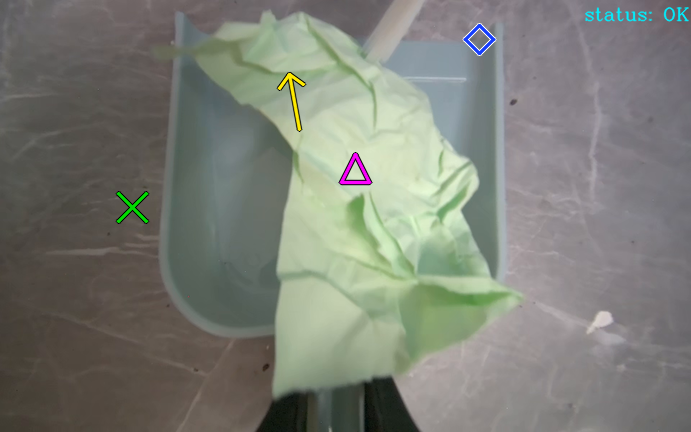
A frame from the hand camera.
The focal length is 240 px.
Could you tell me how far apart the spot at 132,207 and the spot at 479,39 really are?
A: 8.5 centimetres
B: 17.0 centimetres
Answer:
B
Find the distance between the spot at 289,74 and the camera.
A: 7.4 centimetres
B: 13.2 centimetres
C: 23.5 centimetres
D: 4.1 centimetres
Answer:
A
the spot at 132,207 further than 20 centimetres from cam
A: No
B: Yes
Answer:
A
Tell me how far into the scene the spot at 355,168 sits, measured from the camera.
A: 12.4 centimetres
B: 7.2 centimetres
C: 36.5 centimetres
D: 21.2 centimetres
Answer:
B
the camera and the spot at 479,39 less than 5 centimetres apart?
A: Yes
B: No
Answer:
B
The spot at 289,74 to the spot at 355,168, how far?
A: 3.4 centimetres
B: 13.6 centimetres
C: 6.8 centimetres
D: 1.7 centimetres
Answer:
A
